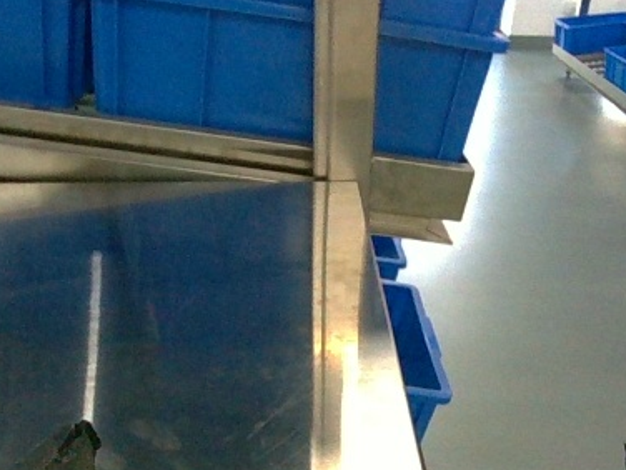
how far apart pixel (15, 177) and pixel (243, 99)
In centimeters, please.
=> 27.8 cm
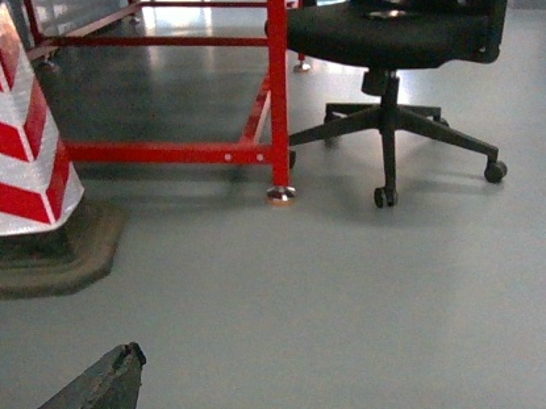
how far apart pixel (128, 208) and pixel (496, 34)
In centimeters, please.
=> 101.9 cm
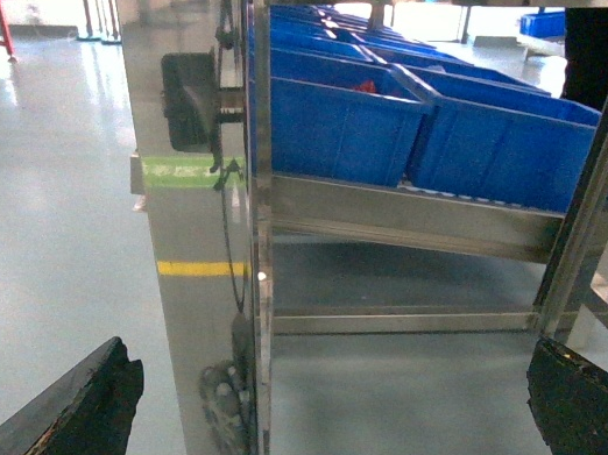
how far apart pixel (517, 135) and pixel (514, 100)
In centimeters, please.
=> 36.2 cm
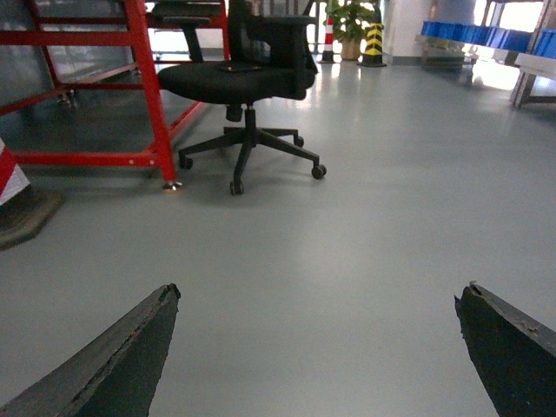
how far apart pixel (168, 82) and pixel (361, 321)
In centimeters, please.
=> 107.2 cm
